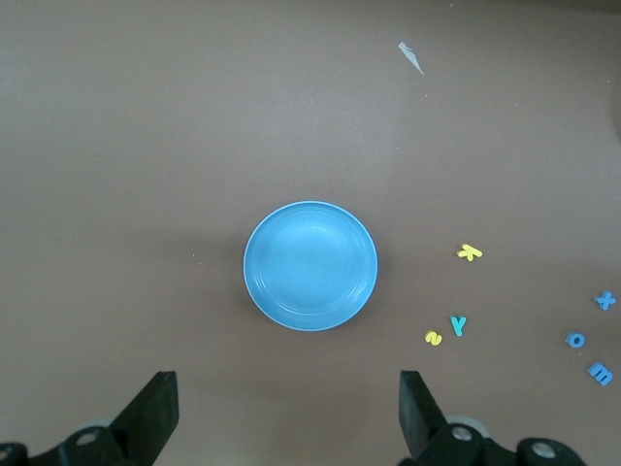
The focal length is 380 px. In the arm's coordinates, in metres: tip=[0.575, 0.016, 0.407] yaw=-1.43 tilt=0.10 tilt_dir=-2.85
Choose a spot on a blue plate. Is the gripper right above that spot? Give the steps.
Blue plate: pixel (311, 256)
Going straight down, the gripper lands at: (302, 227)
Error right in the picture: about 0.014 m
Error up in the picture: about -0.044 m
Picture right, in the arm's axes = (cos(yaw), sin(yaw)) = (cos(-1.43), sin(-1.43)) = (0.140, -0.990)
Picture up, in the arm's axes = (-sin(yaw), cos(yaw)) = (0.990, 0.140)
Move = error right * picture right + error up * picture up = 0.014 * (0.140, -0.990) + (-0.044) * (0.990, 0.140) = (-0.042, -0.020) m
New position = tip + move = (0.575, 0.016) + (-0.042, -0.020) = (0.533, -0.004) m
Length of the move = sqrt((-0.042)^2 + (-0.020)^2) = 0.047 m
Lined up (within 0.02 m)? 0.047 >= 0.02, so no
